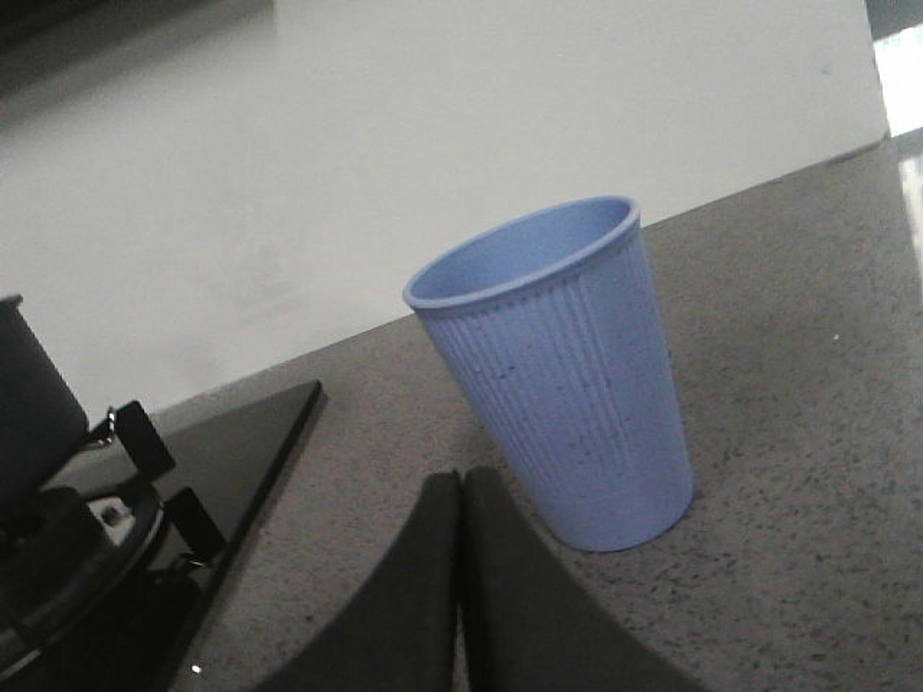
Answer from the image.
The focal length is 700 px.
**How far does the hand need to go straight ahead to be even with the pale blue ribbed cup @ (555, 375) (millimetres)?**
89 millimetres in the pointing direction.

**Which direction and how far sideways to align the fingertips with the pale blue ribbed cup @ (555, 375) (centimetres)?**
2.7 centimetres right, approximately.

